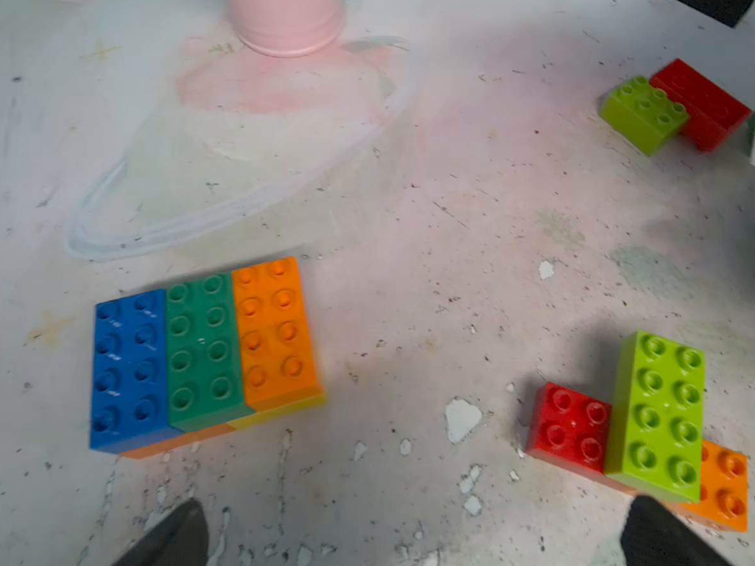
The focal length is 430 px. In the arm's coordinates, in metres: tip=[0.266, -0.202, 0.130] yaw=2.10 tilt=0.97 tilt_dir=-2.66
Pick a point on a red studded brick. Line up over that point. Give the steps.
Red studded brick: pixel (701, 99)
Where the gripper would land: (401, 508)
Gap right in the picture: about 0.208 m
Gap up in the picture: about 0.234 m
Picture right, in the arm's axes = (cos(yaw), sin(yaw)) = (cos(2.10), sin(2.10)) = (-0.505, 0.863)
Picture up, in the arm's axes = (-sin(yaw), cos(yaw)) = (-0.863, -0.505)
Move = gap right * picture right + gap up * picture up = 0.208 * (-0.505, 0.863) + 0.234 * (-0.863, -0.505) = (-0.307, 0.061) m
Goal = tip + move = (0.266, -0.202) + (-0.307, 0.061) = (-0.041, -0.141) m
Distance to move = sqrt((-0.307)^2 + 0.061^2) = 0.313 m
Already lined up (within 0.02 m)? 0.313 >= 0.02, so no
